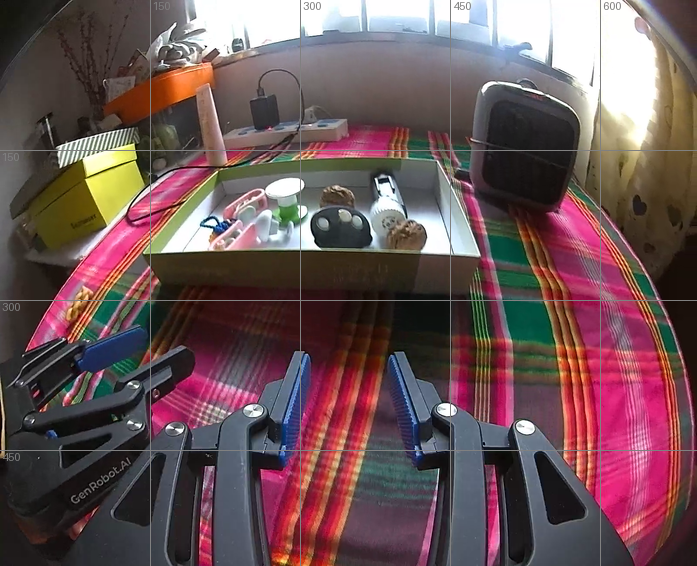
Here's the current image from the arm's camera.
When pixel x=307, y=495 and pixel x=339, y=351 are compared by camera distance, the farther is pixel x=339, y=351.
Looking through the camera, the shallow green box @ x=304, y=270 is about 16 cm away.
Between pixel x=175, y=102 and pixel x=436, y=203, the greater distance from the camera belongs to pixel x=175, y=102.
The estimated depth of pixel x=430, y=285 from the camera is 16 cm.
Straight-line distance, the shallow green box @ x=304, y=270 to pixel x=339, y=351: 5 cm.
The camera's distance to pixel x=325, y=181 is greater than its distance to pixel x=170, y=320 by 10 cm.
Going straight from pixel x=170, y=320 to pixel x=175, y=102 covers 49 cm.
